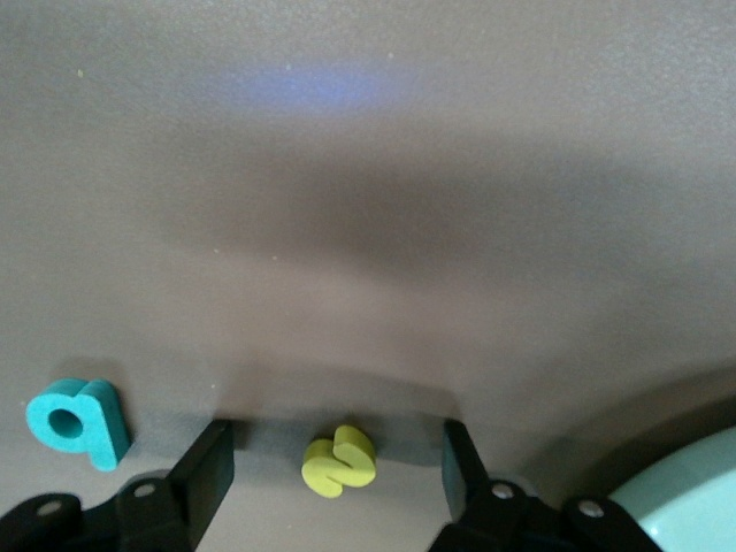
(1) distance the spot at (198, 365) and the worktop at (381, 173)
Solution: 8 cm
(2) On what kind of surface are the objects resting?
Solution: A plain, greyish surface
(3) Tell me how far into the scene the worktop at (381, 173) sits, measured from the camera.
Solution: 11 cm
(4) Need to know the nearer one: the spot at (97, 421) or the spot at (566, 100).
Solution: the spot at (566, 100)
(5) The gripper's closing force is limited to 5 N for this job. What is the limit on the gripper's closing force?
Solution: 5 N
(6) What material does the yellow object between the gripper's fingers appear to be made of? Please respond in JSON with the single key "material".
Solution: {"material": "foam or plastic"}
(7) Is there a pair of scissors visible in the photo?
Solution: No, there are no scissors visible in the photo.
